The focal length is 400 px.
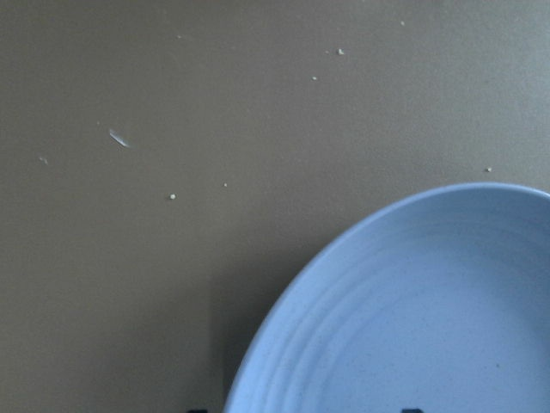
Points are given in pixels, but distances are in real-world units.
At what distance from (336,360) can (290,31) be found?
14.3 centimetres

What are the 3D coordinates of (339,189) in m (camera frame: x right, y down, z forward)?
(0.029, -0.009, 0.179)

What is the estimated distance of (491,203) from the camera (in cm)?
17.5

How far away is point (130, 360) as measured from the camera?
15.5 centimetres

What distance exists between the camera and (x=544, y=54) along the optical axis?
0.686 feet

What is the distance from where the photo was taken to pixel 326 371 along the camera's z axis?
0.166 metres

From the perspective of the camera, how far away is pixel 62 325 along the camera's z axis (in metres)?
0.150

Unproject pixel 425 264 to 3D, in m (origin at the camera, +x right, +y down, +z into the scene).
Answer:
(0.067, 0.025, 0.179)

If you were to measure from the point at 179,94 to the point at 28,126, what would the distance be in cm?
5.8

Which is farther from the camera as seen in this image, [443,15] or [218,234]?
[443,15]

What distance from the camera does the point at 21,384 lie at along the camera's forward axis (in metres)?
0.146

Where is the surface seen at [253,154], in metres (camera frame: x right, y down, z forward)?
(-0.009, -0.023, 0.170)

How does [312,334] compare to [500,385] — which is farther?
[500,385]

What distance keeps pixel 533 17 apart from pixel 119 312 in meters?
0.247

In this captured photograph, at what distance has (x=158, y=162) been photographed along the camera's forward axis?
0.528ft

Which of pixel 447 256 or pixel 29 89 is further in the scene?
pixel 447 256

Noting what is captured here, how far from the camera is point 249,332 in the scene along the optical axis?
16.7cm

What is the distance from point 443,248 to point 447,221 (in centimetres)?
1.3

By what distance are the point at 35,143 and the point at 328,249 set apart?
11.9 centimetres

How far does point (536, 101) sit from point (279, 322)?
17.5cm

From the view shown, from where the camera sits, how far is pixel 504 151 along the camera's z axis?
0.201 metres
